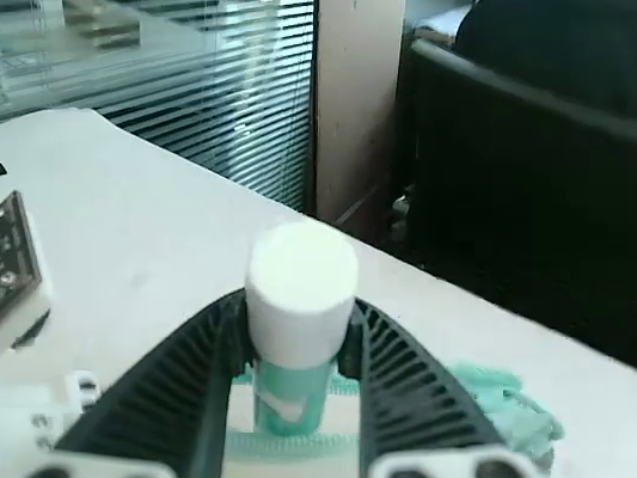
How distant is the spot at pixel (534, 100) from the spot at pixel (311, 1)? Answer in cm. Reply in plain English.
The spot at pixel (311, 1) and the spot at pixel (534, 100) are 79.6 cm apart.
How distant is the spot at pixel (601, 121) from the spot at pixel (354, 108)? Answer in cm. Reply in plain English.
The spot at pixel (354, 108) and the spot at pixel (601, 121) are 96.1 cm apart.
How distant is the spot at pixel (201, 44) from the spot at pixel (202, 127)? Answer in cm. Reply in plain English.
The spot at pixel (202, 127) and the spot at pixel (201, 44) are 16.9 cm apart.
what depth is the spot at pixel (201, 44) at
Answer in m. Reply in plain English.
Relative to the camera, the spot at pixel (201, 44) sits at a depth of 1.025 m.
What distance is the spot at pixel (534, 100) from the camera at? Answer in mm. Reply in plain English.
Measured from the camera, the spot at pixel (534, 100) is 580 mm away.
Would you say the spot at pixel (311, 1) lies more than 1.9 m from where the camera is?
no
